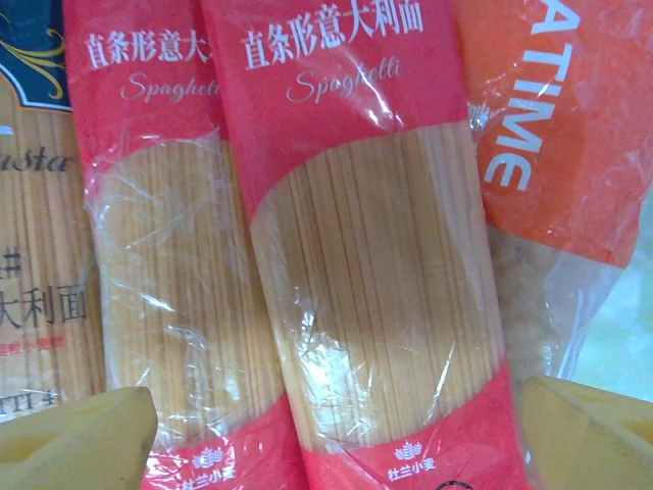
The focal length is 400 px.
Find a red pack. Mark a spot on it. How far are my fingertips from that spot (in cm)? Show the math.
Where the fingertips would meet: at (336, 401), depth ≈ 9.3 cm
Red pack: at (343, 91), depth ≈ 12.8 cm
Forward = object depth − fingertip depth = 12.8 − 9.3 = 3.5 cm
Right of the fingertips ≈ 0.3 cm
Down from the fingertips ≈ -8.6 cm
Straight-line distance = √(forward² + right² + down²) = √(3.5² + 0.3² + (-8.6)²) = 9.3 cm
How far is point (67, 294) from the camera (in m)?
0.15
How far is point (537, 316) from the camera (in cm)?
15.6
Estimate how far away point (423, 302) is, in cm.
14.2
